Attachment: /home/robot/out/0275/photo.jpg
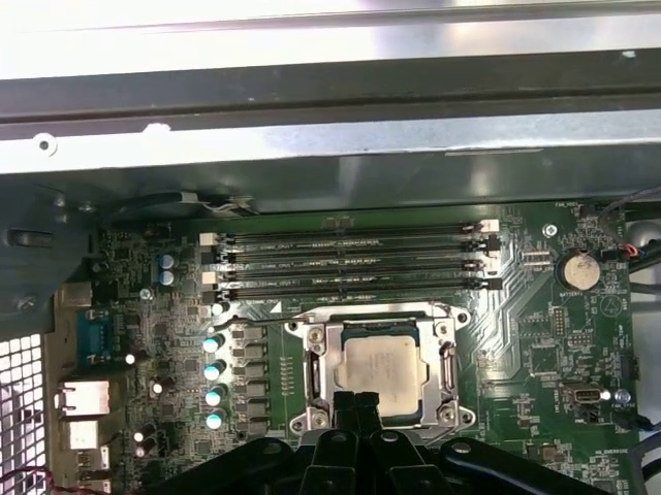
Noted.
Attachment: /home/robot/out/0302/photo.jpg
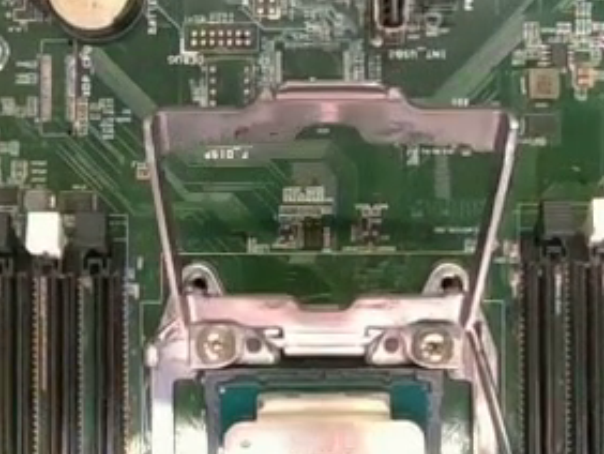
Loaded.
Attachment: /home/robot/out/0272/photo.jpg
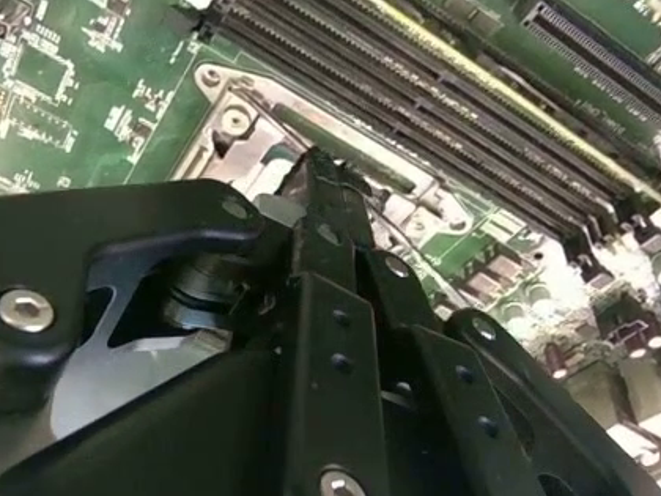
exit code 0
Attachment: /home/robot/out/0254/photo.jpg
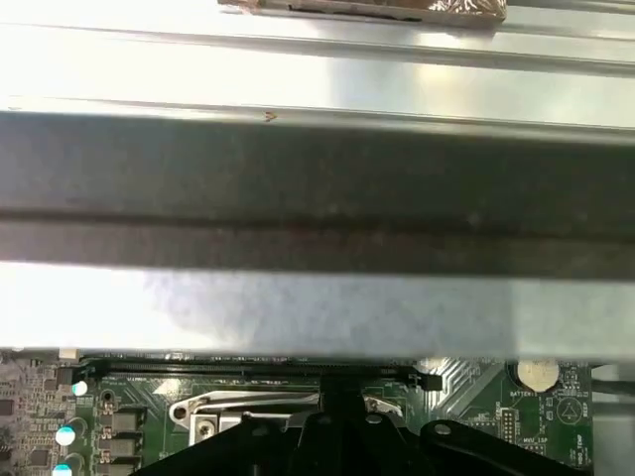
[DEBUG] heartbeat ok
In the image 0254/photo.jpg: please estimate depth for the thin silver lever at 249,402 Close to 170 mm.
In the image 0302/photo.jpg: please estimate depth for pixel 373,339 Roughly 185 mm from the viewpoint.
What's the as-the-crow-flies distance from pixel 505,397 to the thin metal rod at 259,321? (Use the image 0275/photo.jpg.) I get 144 mm.
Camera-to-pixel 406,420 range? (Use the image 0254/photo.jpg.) Maybe 176 mm.
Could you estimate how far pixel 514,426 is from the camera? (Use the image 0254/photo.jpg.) Around 180 mm.
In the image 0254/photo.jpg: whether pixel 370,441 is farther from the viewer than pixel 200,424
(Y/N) N
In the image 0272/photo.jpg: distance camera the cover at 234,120 184 mm or so.
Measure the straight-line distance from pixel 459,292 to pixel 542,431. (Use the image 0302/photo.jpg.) Roughly 35 mm.
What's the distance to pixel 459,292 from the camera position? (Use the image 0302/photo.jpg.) It's roughly 188 mm from the lens.
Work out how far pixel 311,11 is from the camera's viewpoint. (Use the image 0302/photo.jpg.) About 187 mm.
